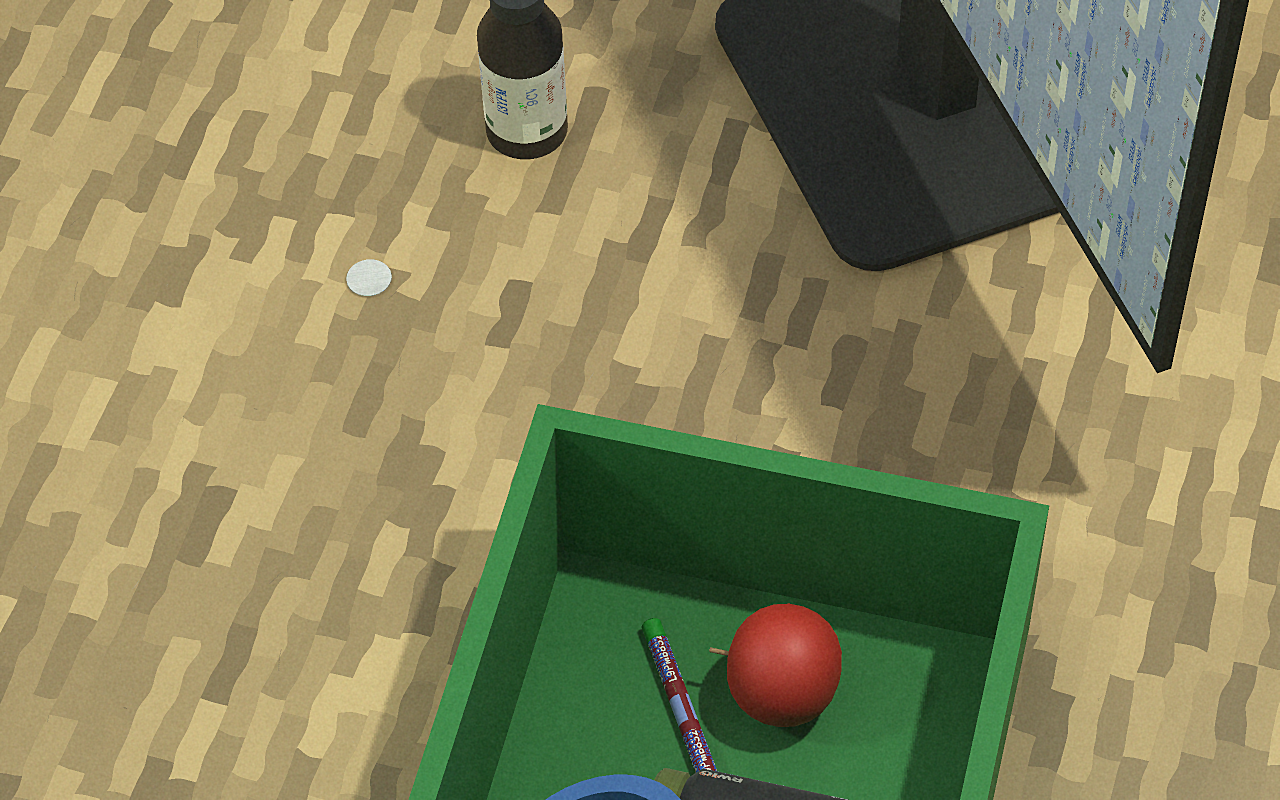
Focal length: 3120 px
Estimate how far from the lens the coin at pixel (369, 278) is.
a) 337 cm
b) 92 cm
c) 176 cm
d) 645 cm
c
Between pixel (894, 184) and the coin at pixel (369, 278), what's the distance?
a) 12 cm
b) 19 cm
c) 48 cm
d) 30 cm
d
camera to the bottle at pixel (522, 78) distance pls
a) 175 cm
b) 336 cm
a
